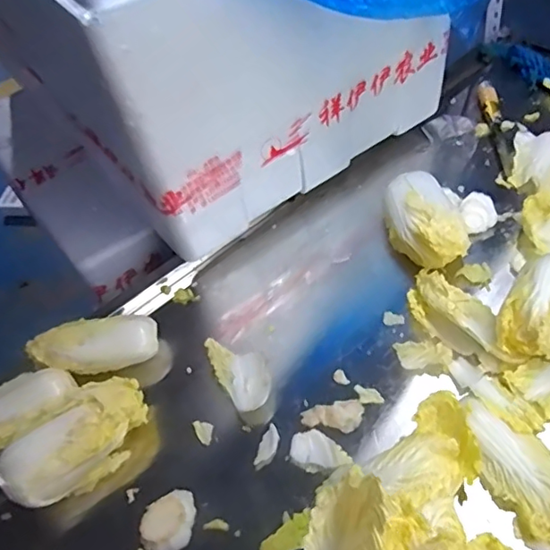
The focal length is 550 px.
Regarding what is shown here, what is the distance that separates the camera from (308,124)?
63.7 cm

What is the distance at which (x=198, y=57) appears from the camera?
0.511 meters

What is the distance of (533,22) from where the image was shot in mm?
2189

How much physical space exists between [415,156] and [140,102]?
42.1 centimetres

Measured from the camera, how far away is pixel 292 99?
0.603 meters

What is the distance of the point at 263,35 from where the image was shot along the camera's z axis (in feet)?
1.772

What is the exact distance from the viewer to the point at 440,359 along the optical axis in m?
0.559

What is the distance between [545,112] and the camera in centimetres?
82.7

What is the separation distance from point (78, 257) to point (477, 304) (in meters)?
0.483

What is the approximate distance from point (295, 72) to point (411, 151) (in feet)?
0.866

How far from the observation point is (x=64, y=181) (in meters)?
0.812

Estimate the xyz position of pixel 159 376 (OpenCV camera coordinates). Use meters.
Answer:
(-0.126, 0.114, 0.628)

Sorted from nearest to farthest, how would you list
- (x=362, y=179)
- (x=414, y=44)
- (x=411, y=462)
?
(x=411, y=462), (x=414, y=44), (x=362, y=179)

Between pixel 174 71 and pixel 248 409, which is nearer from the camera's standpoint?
pixel 174 71

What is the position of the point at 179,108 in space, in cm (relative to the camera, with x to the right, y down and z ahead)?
(-8.7, -15.4, 53.2)

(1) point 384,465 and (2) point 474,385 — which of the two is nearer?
(1) point 384,465

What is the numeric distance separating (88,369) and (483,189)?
0.532 meters

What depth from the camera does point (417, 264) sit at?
0.635 meters

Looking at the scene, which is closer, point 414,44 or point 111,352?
point 111,352

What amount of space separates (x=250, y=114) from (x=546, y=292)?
35.0 centimetres

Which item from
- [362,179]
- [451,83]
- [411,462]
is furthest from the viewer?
[451,83]

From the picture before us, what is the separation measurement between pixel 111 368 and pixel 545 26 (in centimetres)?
233.5

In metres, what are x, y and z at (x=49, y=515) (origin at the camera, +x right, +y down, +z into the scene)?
(-0.208, 0.225, 0.533)
